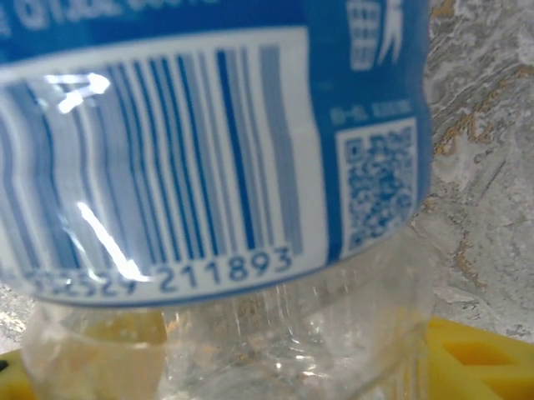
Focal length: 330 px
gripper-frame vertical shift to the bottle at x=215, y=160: Up: 5.2 cm
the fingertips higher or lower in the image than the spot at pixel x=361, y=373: Higher
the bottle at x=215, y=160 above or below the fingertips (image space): Above
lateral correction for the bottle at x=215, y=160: Left
